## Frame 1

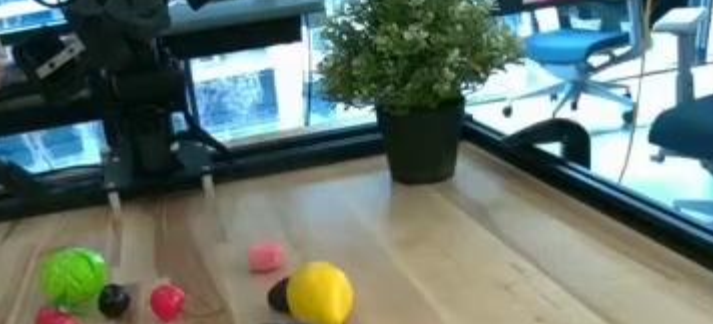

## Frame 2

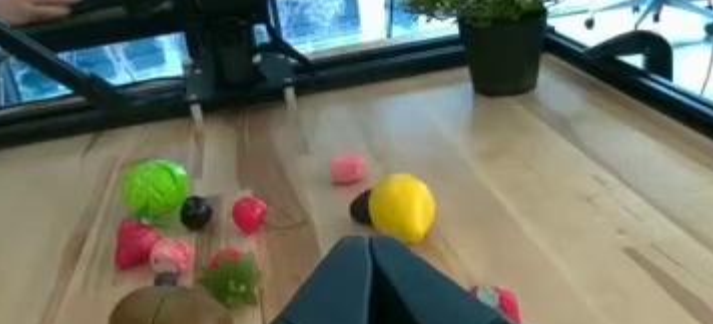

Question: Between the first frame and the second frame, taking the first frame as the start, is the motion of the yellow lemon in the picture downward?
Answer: No

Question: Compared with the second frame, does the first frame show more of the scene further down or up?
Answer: Up

